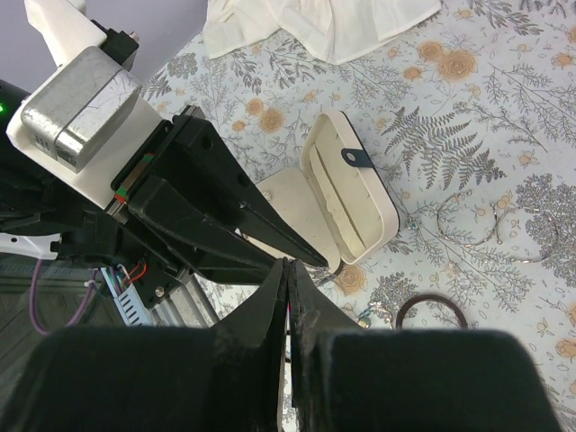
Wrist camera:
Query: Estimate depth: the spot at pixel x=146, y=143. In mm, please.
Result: 188 mm
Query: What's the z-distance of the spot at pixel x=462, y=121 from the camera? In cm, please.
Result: 44.4 cm
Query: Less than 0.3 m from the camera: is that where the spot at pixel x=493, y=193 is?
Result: Nope
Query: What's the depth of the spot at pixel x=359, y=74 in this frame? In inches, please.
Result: 19.8 in
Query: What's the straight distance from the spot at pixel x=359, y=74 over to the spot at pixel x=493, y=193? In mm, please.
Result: 245 mm
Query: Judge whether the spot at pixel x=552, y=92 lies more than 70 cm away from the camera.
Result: Nope
